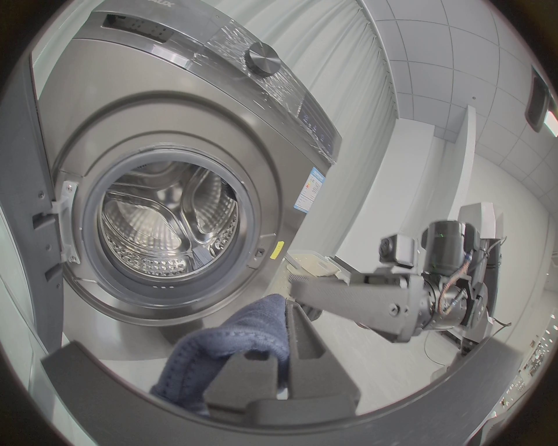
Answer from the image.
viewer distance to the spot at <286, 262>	77 centimetres
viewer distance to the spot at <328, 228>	184 centimetres
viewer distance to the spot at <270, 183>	29 centimetres
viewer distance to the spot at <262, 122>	22 centimetres
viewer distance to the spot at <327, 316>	95 centimetres
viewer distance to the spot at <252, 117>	21 centimetres
